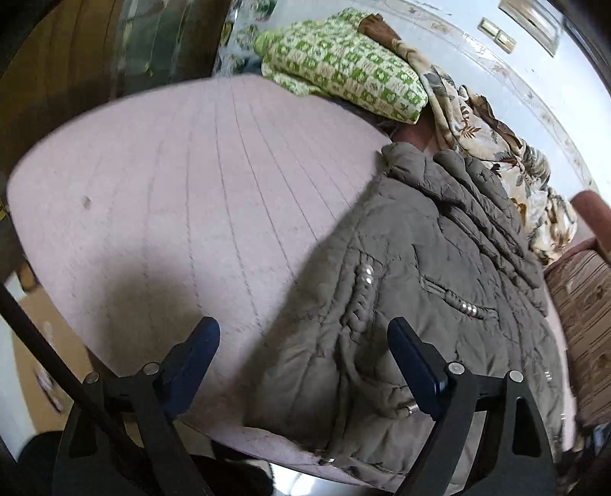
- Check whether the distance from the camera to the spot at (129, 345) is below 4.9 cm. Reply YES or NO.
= NO
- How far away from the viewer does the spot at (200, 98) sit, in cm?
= 34.6
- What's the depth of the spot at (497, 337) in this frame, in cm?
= 17.1
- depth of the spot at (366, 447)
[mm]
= 84
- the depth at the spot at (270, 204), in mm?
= 208
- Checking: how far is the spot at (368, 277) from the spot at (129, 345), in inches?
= 6.0
